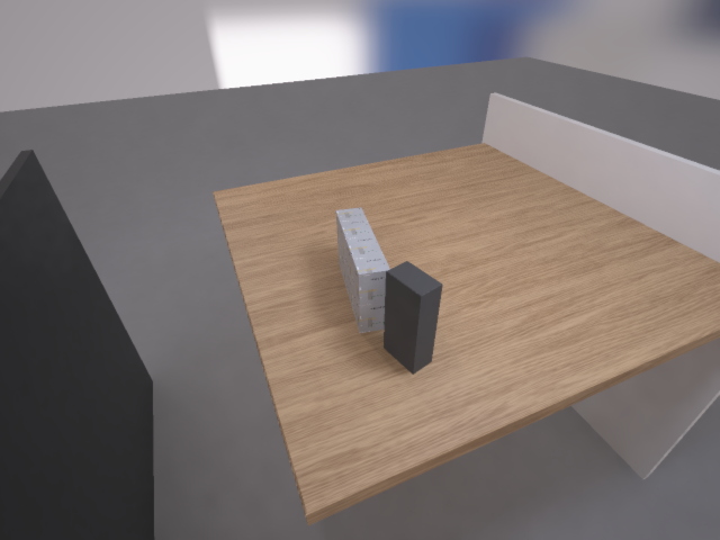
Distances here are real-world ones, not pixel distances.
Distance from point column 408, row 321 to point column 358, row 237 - 17.3 centimeters
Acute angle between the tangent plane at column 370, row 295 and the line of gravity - 0°
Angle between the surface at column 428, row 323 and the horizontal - 90°
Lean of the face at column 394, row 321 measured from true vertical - 0°
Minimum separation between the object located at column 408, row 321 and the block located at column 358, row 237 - 2.6 centimeters
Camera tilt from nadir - 53°
